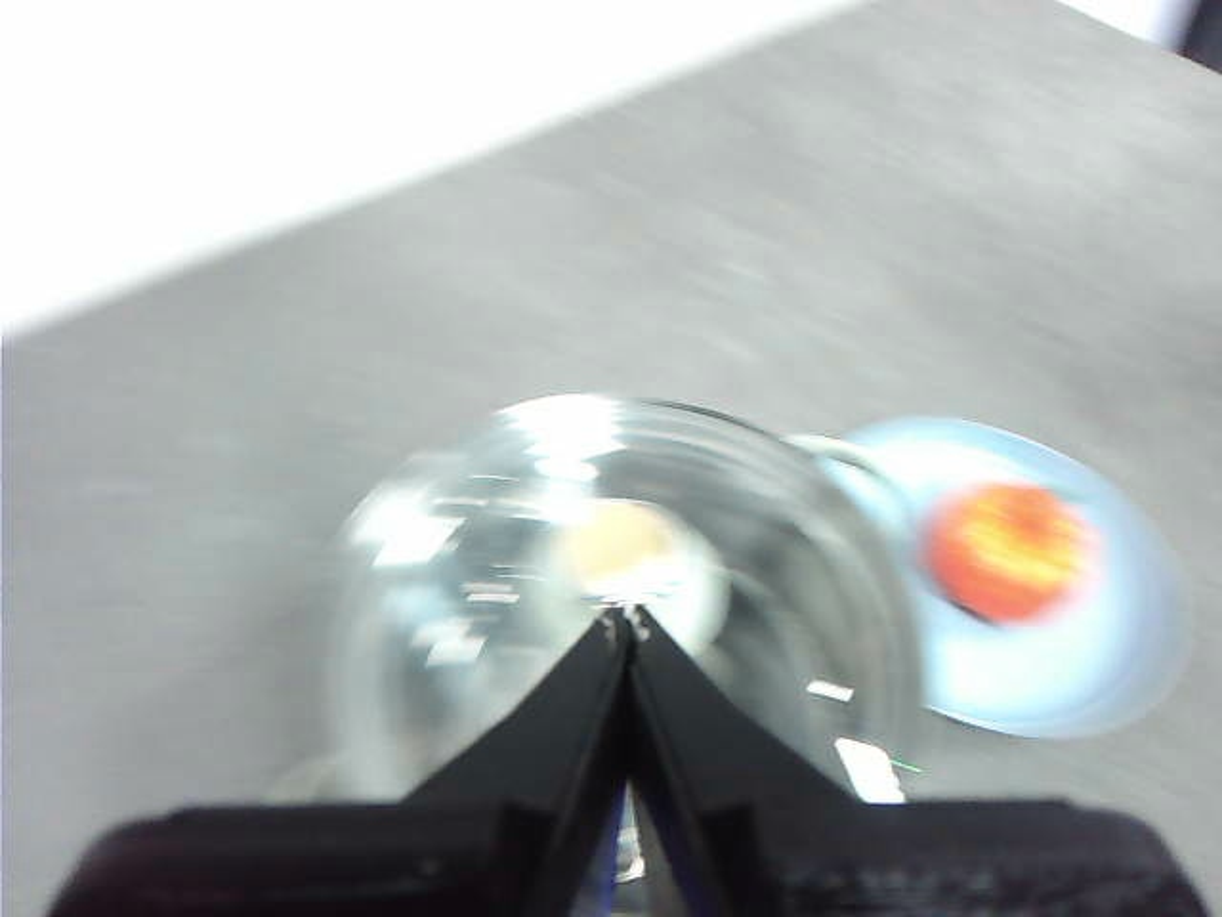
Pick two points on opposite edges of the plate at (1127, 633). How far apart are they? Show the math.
Physical span ≈ 21.2 cm
Opposite edges: (937, 419), (1100, 733)
Span in the image = √((1100 - 937)² + (733 - 419)²) = 354 px
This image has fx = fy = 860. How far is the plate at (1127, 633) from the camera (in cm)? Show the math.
Depth = focal length × physical span / span in the image = 860 × 21.2 / 354 = 51.5 cm
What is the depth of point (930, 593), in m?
0.506
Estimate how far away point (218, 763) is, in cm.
46.5
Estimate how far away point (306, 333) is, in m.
0.667
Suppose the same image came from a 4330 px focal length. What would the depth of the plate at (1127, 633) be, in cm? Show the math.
Depth = focal length × physical span / span in the image = 4330 × 21.2 / 354 = 259.3 cm
